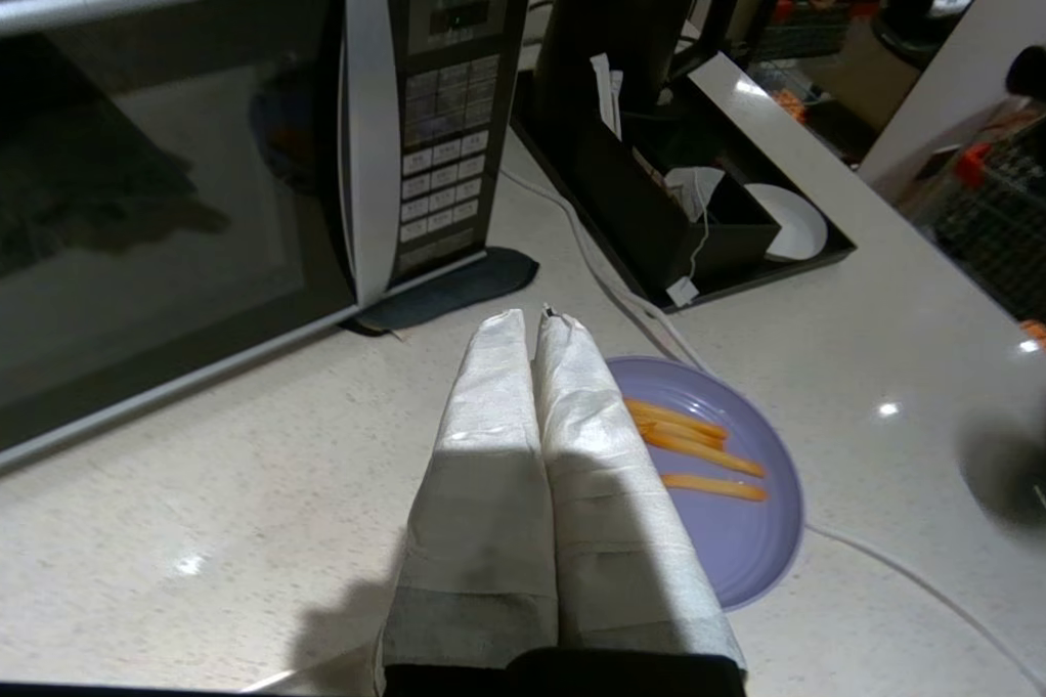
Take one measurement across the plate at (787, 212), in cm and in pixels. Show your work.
Physical size ~ 7.4 cm
Edges: (780, 188), (802, 259)
Apparent size = sqrt((802 - 780)**2 + (259 - 188)**2) = 74 px
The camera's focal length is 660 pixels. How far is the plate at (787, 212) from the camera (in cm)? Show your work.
Depth = focal length * physical size / apparent size = 660 * 7.4 / 74 = 66.0 cm
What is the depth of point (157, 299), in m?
0.36
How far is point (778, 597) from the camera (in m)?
0.45
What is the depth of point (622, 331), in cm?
56.1
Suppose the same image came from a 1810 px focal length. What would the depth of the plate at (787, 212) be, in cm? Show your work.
Depth = focal length * physical size / apparent size = 1810 * 7.4 / 74 = 181.0 cm
